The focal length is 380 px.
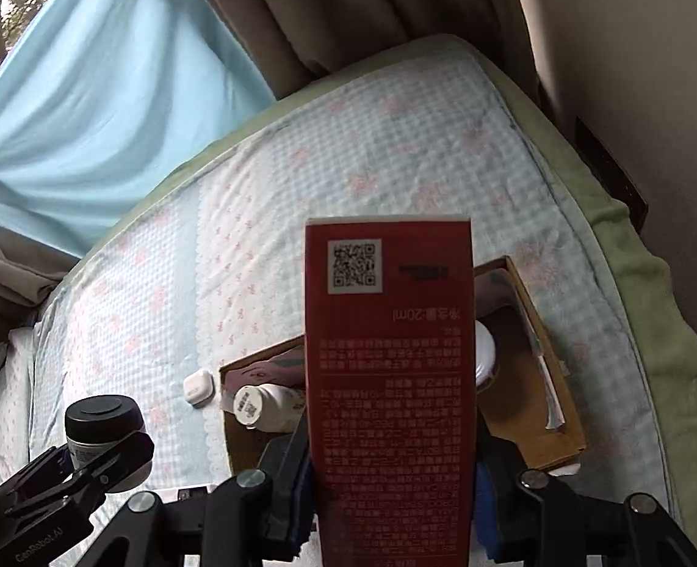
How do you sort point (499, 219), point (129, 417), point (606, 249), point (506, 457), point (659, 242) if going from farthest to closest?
point (659, 242), point (499, 219), point (606, 249), point (129, 417), point (506, 457)

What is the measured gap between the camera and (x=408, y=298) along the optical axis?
8.2 centimetres

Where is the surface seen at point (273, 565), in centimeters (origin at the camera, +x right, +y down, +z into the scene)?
(-10.3, 34.1, 35.9)

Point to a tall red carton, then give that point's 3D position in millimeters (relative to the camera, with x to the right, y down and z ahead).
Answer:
(389,402), at (9, 27, 81)

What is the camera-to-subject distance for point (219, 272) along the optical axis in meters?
0.592

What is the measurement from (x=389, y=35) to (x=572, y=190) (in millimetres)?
544

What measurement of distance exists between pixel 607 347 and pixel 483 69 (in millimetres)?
462

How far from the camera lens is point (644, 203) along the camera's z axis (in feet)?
1.566

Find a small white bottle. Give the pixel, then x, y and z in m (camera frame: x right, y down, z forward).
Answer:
(267, 405), at (-0.078, 0.113, 0.336)

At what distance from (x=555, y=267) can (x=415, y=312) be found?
0.333 meters

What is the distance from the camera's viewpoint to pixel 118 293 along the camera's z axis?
0.745 metres

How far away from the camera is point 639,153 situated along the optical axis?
17.05 inches

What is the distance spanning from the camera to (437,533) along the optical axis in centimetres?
7.7

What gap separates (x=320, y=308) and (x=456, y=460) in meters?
0.048

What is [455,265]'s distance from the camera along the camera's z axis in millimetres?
82

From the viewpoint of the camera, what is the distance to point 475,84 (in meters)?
0.499

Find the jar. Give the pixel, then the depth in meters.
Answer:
[99,432], 0.159 meters

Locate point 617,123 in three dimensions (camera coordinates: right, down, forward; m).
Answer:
(0.435, -0.279, 0.462)

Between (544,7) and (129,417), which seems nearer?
(129,417)

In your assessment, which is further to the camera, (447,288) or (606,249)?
(606,249)
